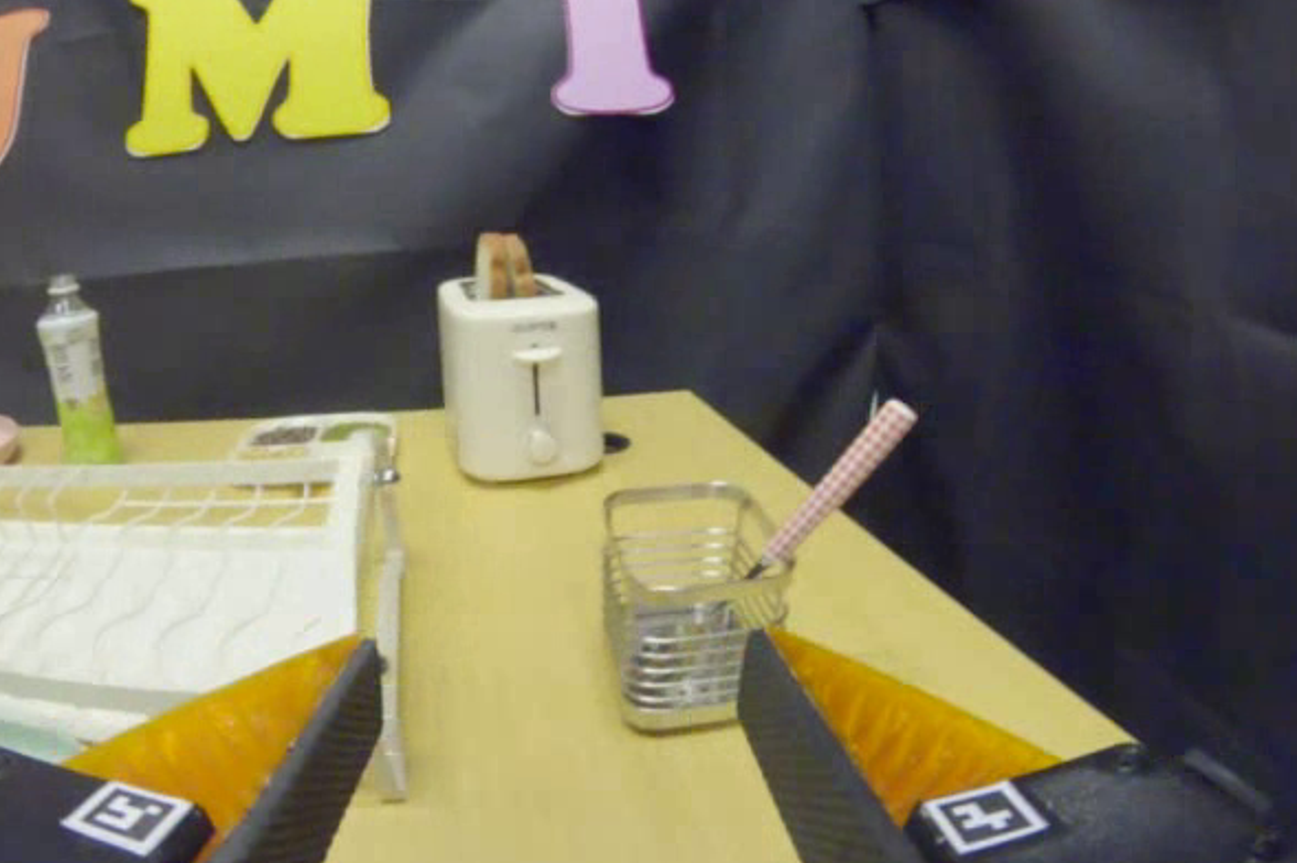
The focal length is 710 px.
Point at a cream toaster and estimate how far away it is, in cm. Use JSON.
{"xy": [525, 335], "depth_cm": 55.5}
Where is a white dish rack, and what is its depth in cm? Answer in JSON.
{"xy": [47, 595], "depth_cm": 33.4}
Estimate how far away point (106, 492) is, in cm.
51.6
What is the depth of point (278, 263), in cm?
82.8
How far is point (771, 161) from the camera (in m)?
0.953
